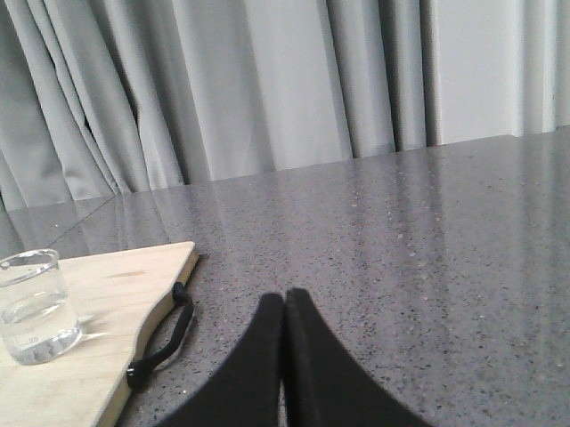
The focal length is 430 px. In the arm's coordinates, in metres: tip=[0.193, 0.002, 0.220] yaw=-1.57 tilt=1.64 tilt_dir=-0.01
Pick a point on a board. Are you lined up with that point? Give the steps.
Board: pixel (119, 289)
Spot straight below the gripper: below the picture
Gap right in the picture ≈ -0.158 m
Gap up in the picture ≈ 0.226 m
Picture right, in the arm's axes = (cos(yaw), sin(yaw)) = (cos(-1.57), sin(-1.57)) = (0.001, -1.000)
Picture up, in the arm's axes = (-sin(yaw), cos(yaw)) = (1.000, 0.001)
Move = gap right × picture right + gap up × picture up = -0.158 × (0.001, -1.000) + 0.226 × (1.000, 0.001) = (0.226, 0.158) m
Goal = tip + move = (0.193, 0.002) + (0.226, 0.158) = (0.419, 0.160) m
Length of the move = √(0.226² + 0.158²) = 0.276 m
Lined up (within 0.02 m)? 0.276 ≥ 0.02, so no
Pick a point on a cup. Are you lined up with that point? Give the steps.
Cup: pixel (40, 328)
Spot straight below the gripper: below the picture
Gap right in the picture ≈ -0.173 m
Gap up in the picture ≈ 0.144 m
Picture right, in the arm's axes = (cos(yaw), sin(yaw)) = (cos(-1.57), sin(-1.57)) = (0.001, -1.000)
Picture up, in the arm's axes = (-sin(yaw), cos(yaw)) = (1.000, 0.001)
Move = gap right × picture right + gap up × picture up = -0.173 × (0.001, -1.000) + 0.144 × (1.000, 0.001) = (0.144, 0.173) m
Goal = tip + move = (0.193, 0.002) + (0.144, 0.173) = (0.337, 0.175) m
Length of the move = √(0.144² + 0.173²) = 0.225 m
Lined up (within 0.02 m)? 0.225 ≥ 0.02, so no
